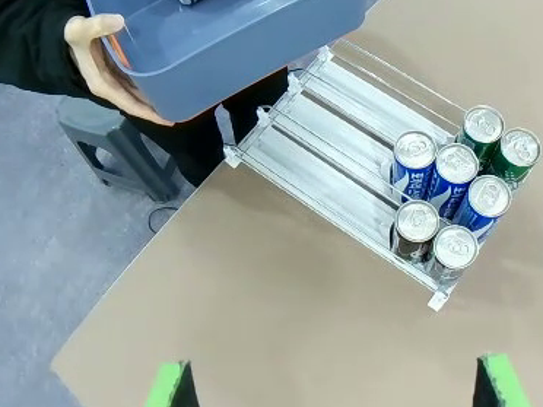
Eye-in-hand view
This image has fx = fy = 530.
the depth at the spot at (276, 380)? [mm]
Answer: 673 mm.
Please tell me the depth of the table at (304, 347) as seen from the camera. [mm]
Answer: 681 mm.
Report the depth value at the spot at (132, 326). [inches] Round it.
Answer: 29 in.
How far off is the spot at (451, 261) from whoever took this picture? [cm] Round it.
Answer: 56 cm.
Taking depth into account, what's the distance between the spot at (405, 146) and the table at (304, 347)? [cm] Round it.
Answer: 30 cm.
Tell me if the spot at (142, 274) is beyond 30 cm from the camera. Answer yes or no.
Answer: Yes.
